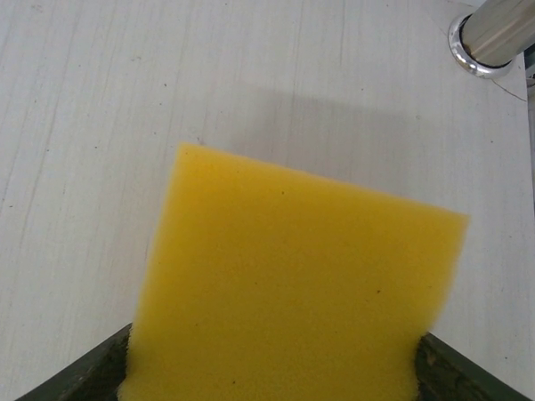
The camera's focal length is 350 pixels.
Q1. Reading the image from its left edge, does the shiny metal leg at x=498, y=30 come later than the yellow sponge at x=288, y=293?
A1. Yes.

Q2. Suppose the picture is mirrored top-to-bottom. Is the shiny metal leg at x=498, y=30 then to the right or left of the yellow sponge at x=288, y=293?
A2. Right.

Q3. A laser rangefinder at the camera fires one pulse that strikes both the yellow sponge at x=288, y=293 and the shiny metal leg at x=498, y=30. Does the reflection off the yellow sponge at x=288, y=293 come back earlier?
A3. Yes.

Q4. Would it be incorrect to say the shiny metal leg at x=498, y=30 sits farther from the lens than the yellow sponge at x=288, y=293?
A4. No.

